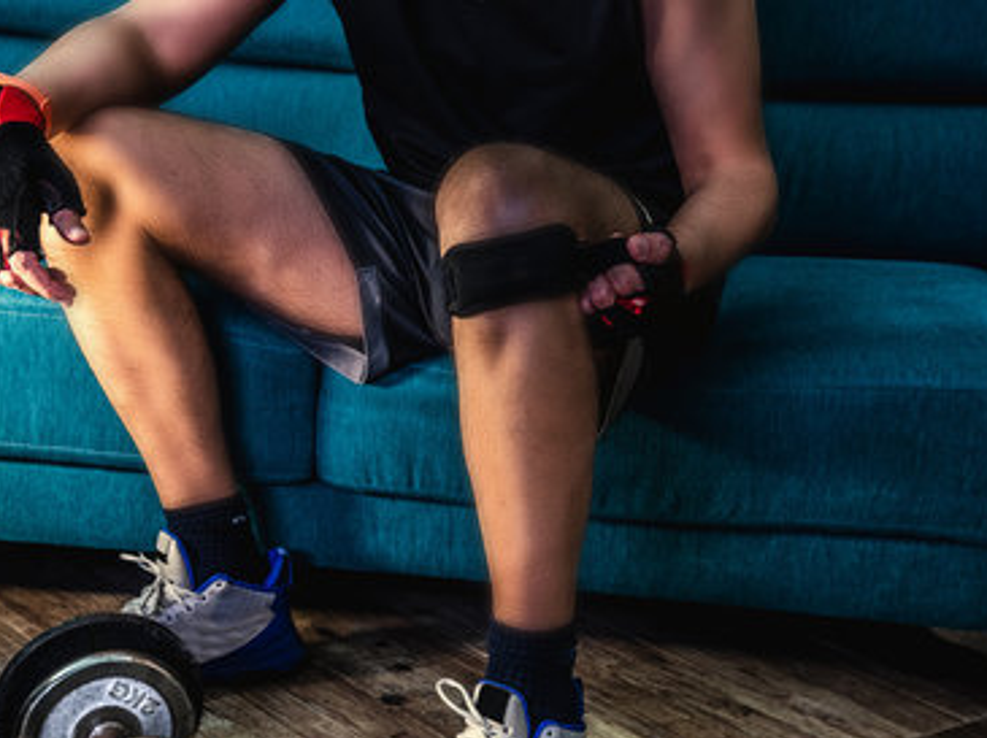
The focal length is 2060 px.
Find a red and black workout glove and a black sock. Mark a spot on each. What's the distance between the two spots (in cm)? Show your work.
Red and black workout glove: at (9, 171), depth ≈ 195.9 cm
Black sock: at (217, 539), depth ≈ 220.0 cm
Gap across the image ≈ 39.6 cm
Depth gap = 220.0 - 195.9 = 24.1 cm
Total distance = √(gap across the image² + depth gap²) = √(39.6² + 24.1²) = 46.4 cm
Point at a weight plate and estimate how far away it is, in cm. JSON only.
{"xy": [90, 693], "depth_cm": 182.4}
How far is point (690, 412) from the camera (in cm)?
218.9
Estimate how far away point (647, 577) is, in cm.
230.7
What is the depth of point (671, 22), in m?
2.089
